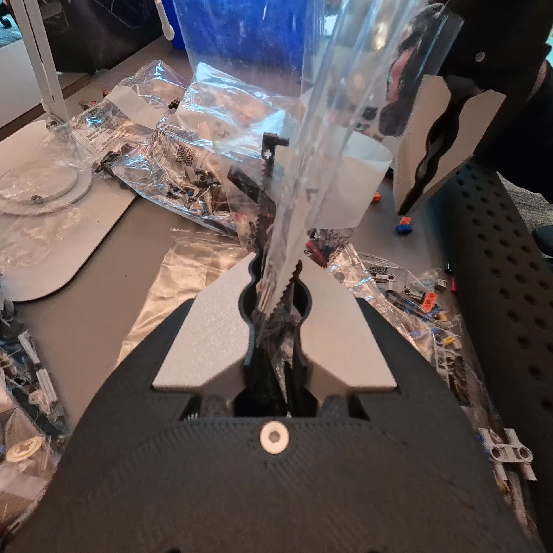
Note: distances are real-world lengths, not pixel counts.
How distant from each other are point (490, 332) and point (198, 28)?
1.477ft

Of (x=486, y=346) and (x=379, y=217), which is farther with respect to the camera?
(x=379, y=217)

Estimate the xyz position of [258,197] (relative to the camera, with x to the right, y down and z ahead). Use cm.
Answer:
(-1.0, -4.4, 13.0)

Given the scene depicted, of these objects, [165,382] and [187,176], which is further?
[187,176]

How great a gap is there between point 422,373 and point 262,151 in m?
0.120

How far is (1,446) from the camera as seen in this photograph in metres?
0.118

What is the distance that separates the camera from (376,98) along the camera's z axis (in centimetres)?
10.9

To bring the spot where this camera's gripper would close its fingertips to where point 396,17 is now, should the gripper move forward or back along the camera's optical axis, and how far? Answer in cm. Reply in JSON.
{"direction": "back", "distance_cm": 10.0}

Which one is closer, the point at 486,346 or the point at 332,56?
the point at 332,56

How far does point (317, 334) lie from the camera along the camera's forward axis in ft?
0.255

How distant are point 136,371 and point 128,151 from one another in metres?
0.277

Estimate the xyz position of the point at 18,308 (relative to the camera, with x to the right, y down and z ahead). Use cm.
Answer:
(-18.8, 2.3, 16.9)

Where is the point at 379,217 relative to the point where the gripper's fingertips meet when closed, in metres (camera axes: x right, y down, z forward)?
(0.117, -0.051, 0.113)

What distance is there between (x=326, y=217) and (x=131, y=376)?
9.8cm

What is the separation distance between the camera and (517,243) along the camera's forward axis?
0.237m

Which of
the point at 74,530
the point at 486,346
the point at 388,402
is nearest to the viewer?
the point at 74,530

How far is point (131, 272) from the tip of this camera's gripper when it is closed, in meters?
0.130

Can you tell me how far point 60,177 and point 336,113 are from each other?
284mm

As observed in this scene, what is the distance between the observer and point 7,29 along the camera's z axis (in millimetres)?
1998

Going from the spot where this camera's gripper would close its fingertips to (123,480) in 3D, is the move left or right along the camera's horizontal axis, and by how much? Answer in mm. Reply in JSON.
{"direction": "left", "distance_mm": 29}

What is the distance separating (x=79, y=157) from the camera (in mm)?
241

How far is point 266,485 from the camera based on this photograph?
0.043m

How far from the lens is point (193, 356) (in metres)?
0.071

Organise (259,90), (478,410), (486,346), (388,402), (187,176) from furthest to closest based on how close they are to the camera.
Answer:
1. (259,90)
2. (187,176)
3. (486,346)
4. (478,410)
5. (388,402)

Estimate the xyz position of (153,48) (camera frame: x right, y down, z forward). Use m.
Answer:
(-0.233, -0.432, 0.440)

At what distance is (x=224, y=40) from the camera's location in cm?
26.7

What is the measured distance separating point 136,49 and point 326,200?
58.2cm
